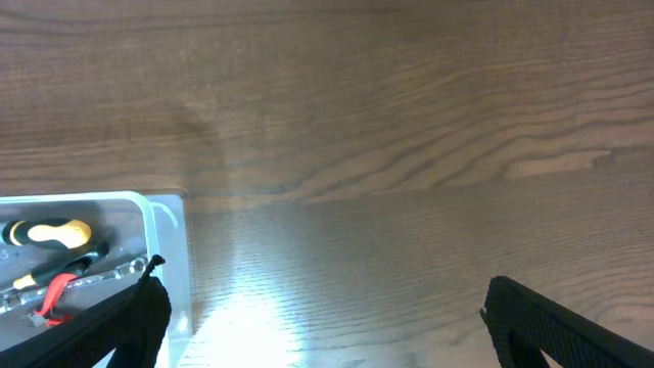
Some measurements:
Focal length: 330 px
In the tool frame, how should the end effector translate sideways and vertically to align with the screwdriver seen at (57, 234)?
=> 0.259 m left, then 0.106 m down
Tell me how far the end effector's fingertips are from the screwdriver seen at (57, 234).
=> 0.341 m
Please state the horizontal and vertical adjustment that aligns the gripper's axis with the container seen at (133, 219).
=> 0.203 m left, then 0.109 m down
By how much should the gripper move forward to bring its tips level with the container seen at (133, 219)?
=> 0.227 m
